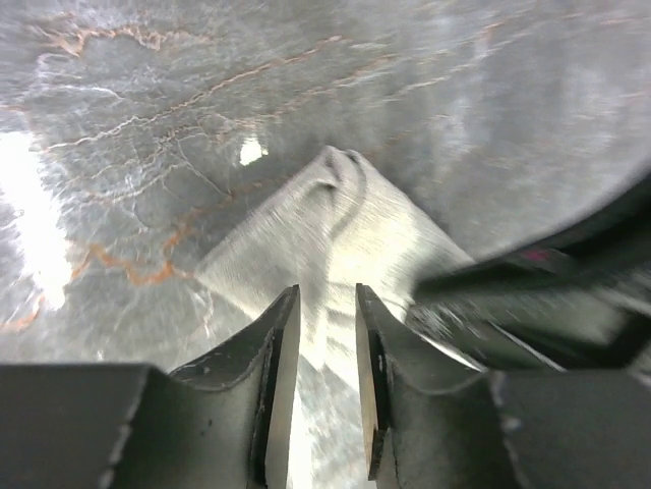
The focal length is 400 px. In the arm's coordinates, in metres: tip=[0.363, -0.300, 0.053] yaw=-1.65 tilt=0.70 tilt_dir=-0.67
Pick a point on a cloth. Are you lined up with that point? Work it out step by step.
Cloth: pixel (338, 228)
Going straight down, the gripper lands at: (302, 273)
Offset right in the image ≈ 0.017 m
Offset up in the image ≈ 0.018 m
Image right, in the arm's axes = (cos(yaw), sin(yaw)) = (cos(-1.65), sin(-1.65)) = (-0.079, -0.997)
Image up, in the arm's axes = (-sin(yaw), cos(yaw)) = (0.997, -0.079)
Move = offset right * image right + offset up * image up = 0.017 * (-0.079, -0.997) + 0.018 * (0.997, -0.079) = (0.017, -0.018) m
Goal = tip + move = (0.363, -0.300) + (0.017, -0.018) = (0.380, -0.318) m
Length of the move = sqrt(0.017^2 + (-0.018)^2) = 0.025 m
Lined up (within 0.02 m)? 0.025 >= 0.02, so no
